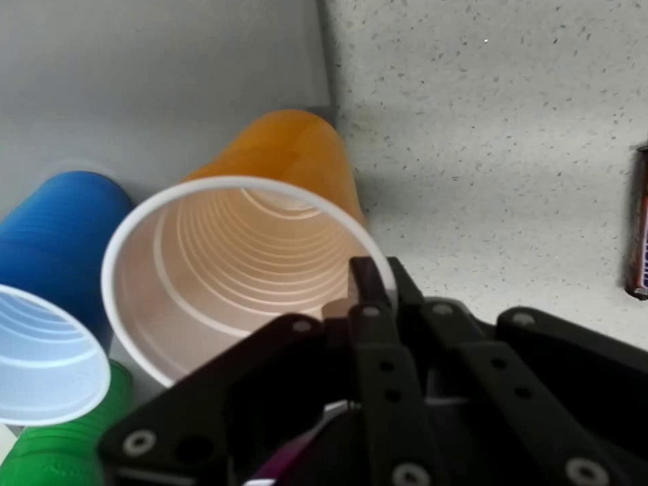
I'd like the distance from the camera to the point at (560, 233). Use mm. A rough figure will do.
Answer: Its depth is about 346 mm.
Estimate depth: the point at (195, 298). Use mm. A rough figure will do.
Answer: The point at (195, 298) sits about 192 mm away.
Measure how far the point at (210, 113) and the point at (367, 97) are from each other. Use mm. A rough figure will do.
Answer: About 88 mm.
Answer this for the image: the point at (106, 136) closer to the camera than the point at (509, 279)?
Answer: Yes
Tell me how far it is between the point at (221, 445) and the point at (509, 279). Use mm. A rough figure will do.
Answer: Looks like 323 mm.
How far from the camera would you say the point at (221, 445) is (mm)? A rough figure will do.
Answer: Maybe 83 mm.
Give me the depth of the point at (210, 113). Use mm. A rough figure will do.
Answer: Somewhere near 268 mm.
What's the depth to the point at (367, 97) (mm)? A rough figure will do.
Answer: It's about 275 mm away.
